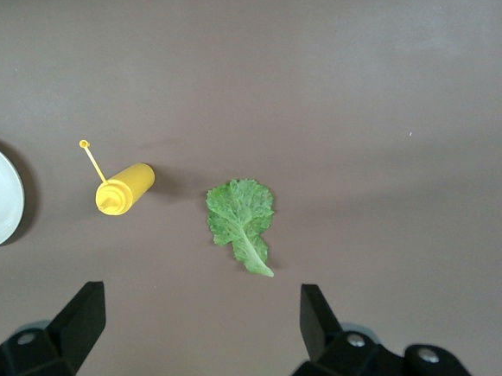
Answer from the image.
how far sideways is the green lettuce leaf from the tool tip
Give it in cm. Right: 4 centimetres.
Distance of the green lettuce leaf from the lens (cm)? 55 centimetres.
